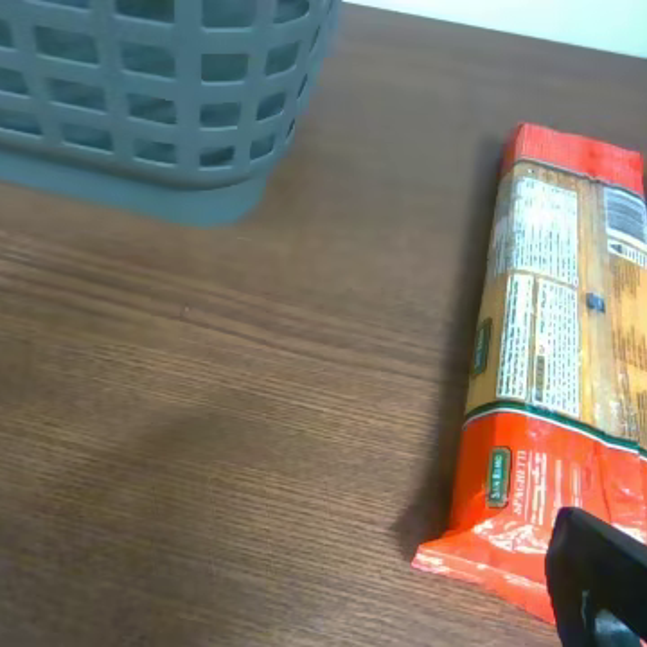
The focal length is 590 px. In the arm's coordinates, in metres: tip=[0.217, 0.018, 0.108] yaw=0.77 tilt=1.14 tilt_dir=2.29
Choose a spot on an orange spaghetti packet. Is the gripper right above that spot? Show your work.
Orange spaghetti packet: pixel (572, 360)
Going straight down, the gripper lands: below the picture
Offset right in the picture ≈ 0.138 m
Offset up in the picture ≈ 0.110 m
Picture right, in the arm's axes = (cos(yaw), sin(yaw)) = (cos(0.77), sin(0.77)) = (0.718, 0.696)
Picture up, in the arm's axes = (-sin(yaw), cos(yaw)) = (-0.696, 0.718)
Move = offset right × picture right + offset up × picture up = 0.138 × (0.718, 0.696) + 0.110 × (-0.696, 0.718) = (0.023, 0.175) m
Goal = tip + move = (0.217, 0.018) + (0.023, 0.175) = (0.240, 0.193) m
Length of the move = √(0.023² + 0.175²) = 0.177 m
Lined up (within 0.02 m)? 0.177 ≥ 0.02, so no
